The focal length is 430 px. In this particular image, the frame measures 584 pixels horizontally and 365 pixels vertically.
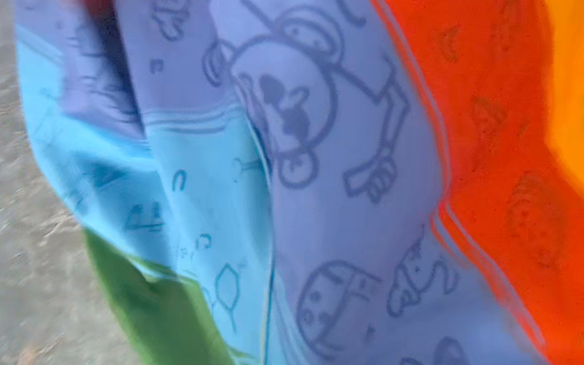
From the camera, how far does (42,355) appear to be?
0.899ft

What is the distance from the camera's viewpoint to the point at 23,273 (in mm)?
285

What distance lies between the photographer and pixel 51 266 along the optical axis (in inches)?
10.82

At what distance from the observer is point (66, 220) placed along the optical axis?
272mm
